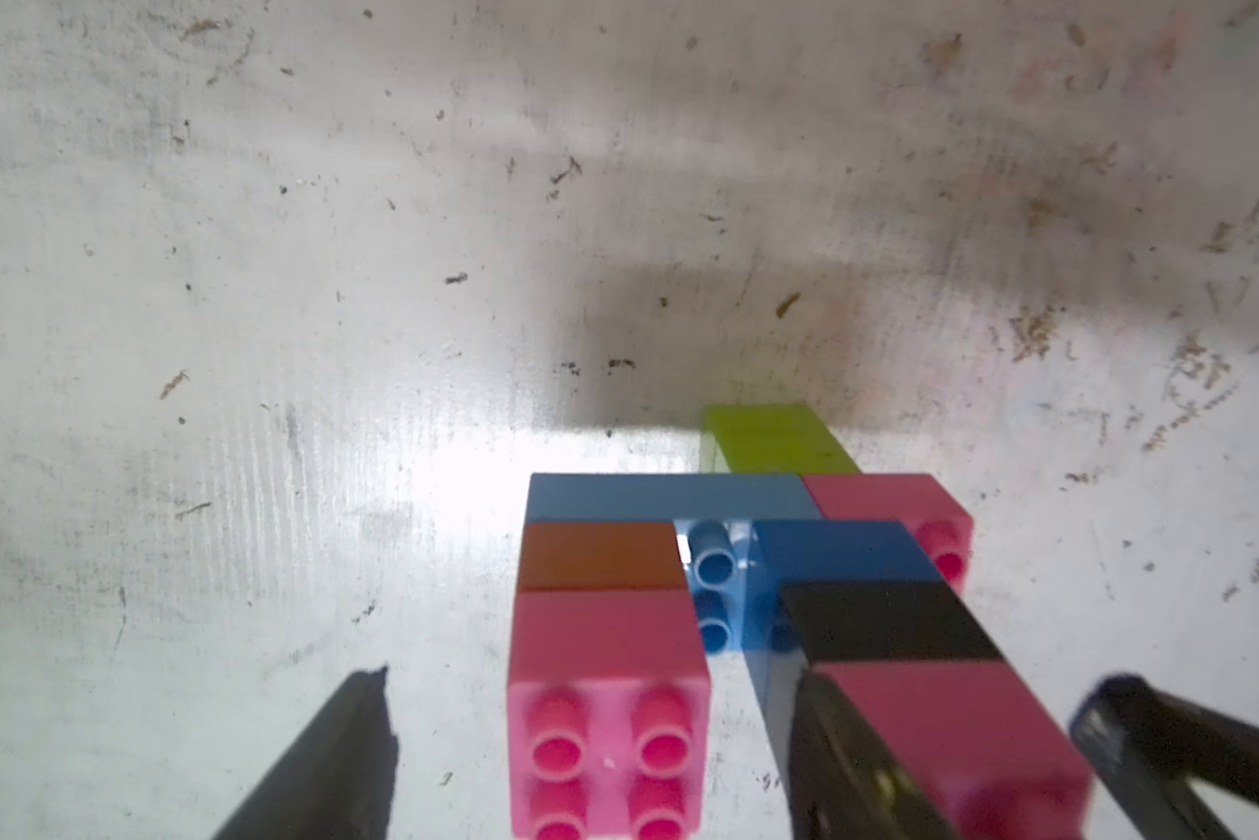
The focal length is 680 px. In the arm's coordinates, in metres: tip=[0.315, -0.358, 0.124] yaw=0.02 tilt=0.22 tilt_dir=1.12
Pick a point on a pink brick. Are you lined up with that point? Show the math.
Pink brick: at (605, 697)
Where the gripper would land: (582, 646)
Error right in the image ≈ 0.003 m
Error up in the image ≈ -0.003 m
Image right, in the arm's axes = (cos(yaw), sin(yaw)) = (cos(0.02), sin(0.02)) = (1.000, 0.020)
Image up, in the arm's axes = (-sin(yaw), cos(yaw)) = (-0.020, 1.000)
Move = error right × image right + error up × image up = 0.003 × (1.000, 0.020) + (-0.003) × (-0.020, 1.000) = (0.003, -0.003) m
Target = tip + move = (0.315, -0.358) + (0.003, -0.003) = (0.318, -0.361) m
Distance to move = √(0.003² + (-0.003)²) = 0.004 m
Lined up (within 0.02 m)? 0.004 < 0.02, so yes
